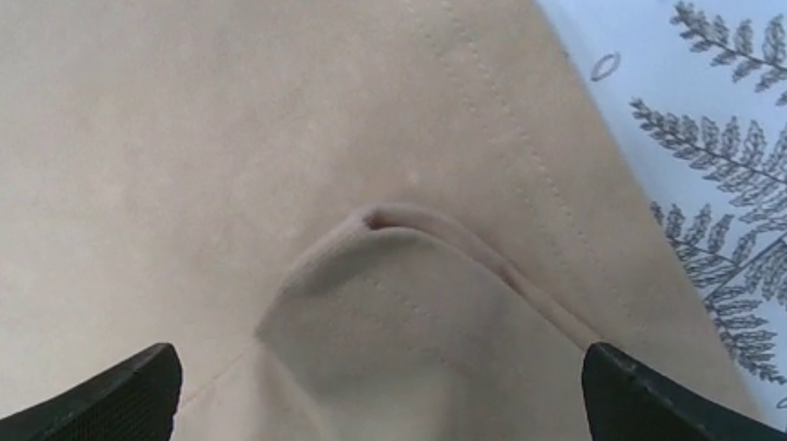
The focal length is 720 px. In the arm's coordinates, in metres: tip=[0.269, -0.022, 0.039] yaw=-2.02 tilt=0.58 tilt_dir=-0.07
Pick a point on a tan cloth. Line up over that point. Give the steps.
Tan cloth: at (117, 60)
Where the gripper would land: (407, 308)
Gap right in the picture ≈ -0.070 m
Gap up in the picture ≈ 0.058 m
Picture right, in the arm's axes = (cos(yaw), sin(yaw)) = (cos(-2.02), sin(-2.02)) = (-0.434, -0.901)
Picture up, in the arm's axes = (-sin(yaw), cos(yaw)) = (0.901, -0.434)
Move = gap right × picture right + gap up × picture up = -0.070 × (-0.434, -0.901) + 0.058 × (0.901, -0.434) = (0.083, 0.038) m
Goal = tip + move = (0.269, -0.022) + (0.083, 0.038) = (0.352, 0.016) m
Length of the move = √(0.083² + 0.038²) = 0.091 m
Lined up before the move (within 0.02 m)? 0.091 ≥ 0.02, so no
